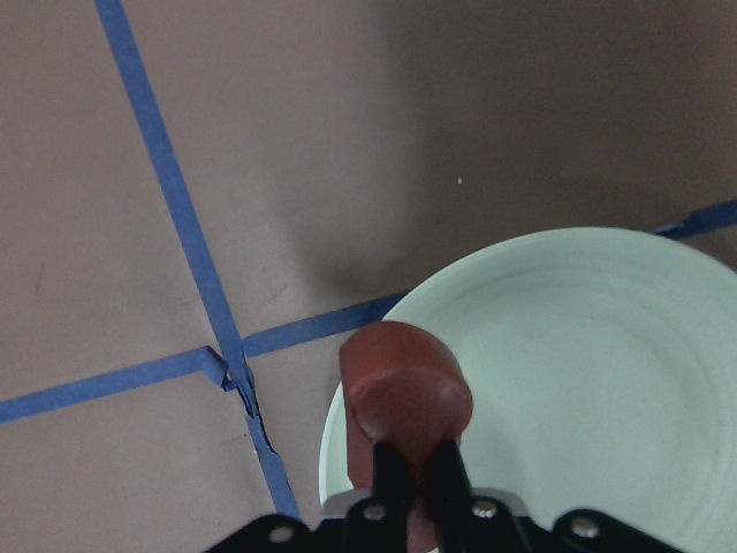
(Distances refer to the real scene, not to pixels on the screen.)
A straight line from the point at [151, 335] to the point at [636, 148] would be 21.3 cm long.
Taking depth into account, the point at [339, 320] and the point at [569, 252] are 9.5 cm apart.
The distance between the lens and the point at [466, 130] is 21.0 cm.
